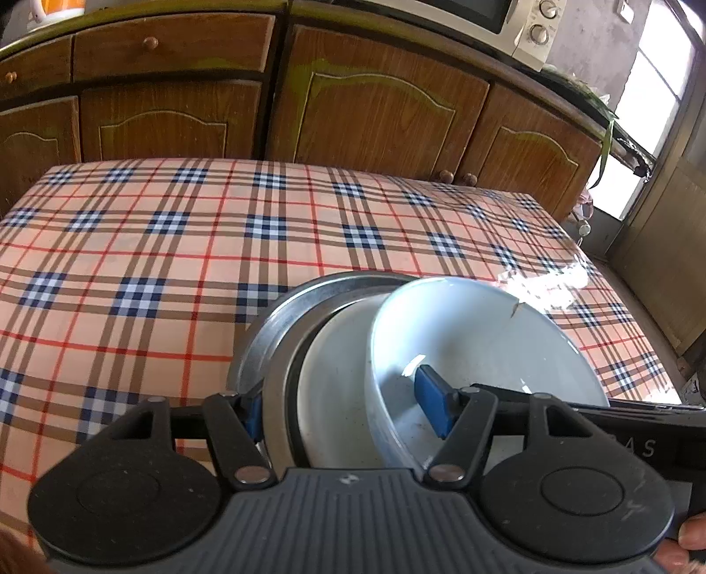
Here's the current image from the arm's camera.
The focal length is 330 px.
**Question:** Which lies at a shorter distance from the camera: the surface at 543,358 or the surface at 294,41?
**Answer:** The surface at 543,358.

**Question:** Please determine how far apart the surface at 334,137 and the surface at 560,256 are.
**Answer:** 17.3 inches.

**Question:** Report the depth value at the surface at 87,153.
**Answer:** 17.4 inches.

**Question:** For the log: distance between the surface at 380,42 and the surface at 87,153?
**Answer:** 23.0 inches.

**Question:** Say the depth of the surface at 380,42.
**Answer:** 16.3 inches.

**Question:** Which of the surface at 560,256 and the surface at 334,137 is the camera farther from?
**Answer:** The surface at 334,137.

